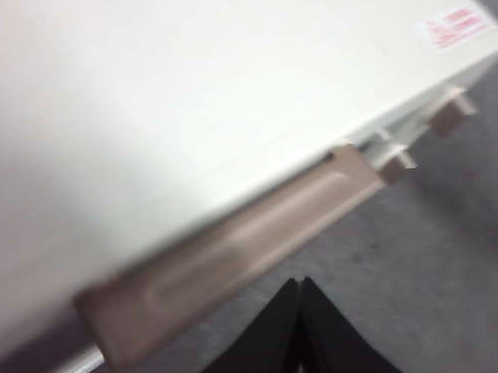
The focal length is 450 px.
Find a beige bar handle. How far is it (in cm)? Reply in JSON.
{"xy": [242, 251], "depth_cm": 17.6}
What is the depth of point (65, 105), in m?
0.165
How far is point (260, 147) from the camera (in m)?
0.184
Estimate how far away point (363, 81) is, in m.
0.220
